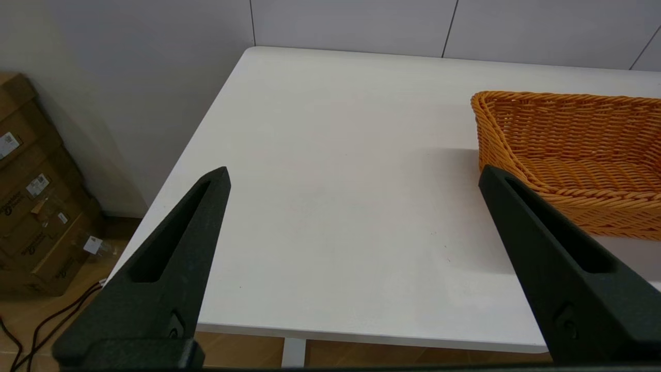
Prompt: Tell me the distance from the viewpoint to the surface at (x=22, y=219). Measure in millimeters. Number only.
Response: 838

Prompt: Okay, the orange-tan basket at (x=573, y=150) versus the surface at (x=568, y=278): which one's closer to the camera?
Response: surface at (x=568, y=278)

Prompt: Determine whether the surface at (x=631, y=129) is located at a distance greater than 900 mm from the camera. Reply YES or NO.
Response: NO.

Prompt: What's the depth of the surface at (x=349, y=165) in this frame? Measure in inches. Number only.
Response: 17.3

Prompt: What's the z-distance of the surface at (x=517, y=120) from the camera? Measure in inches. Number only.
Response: 18.1

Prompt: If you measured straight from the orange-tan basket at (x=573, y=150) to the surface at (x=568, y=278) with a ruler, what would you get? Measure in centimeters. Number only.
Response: 51.1

